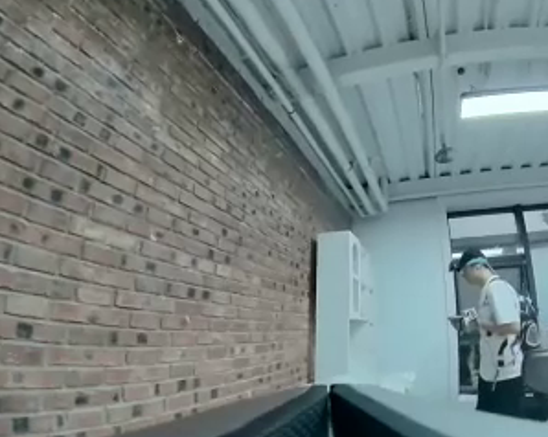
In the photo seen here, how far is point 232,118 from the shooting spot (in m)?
1.420

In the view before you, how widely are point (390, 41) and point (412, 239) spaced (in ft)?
6.828

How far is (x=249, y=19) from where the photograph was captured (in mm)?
1161

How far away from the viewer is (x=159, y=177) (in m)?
0.985

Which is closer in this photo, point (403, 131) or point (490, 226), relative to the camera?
point (403, 131)

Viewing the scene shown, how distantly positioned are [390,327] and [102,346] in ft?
8.737

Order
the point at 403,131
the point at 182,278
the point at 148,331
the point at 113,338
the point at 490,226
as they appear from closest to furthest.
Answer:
the point at 113,338
the point at 148,331
the point at 182,278
the point at 403,131
the point at 490,226

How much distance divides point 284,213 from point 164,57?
3.590ft

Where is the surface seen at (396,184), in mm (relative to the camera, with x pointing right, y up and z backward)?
(1434, 421, -3067)

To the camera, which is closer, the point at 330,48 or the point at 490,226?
the point at 330,48

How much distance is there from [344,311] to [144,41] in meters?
1.807

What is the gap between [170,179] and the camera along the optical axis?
1.025m

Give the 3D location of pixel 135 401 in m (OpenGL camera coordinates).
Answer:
(-0.452, -0.557, -0.735)

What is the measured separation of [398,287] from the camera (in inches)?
106.89

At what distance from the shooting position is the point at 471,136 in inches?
84.28

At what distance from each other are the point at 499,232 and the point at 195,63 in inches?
132.19

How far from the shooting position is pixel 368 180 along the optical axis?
7.848 ft

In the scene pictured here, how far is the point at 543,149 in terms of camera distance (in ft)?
6.582

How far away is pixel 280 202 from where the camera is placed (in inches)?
69.08

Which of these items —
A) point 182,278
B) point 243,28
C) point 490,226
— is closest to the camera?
point 182,278

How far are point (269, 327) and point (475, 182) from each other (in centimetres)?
271.5

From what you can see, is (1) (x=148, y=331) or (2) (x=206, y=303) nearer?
(1) (x=148, y=331)

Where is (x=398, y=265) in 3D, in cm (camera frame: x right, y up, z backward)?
(135.2, -50.9, -280.2)
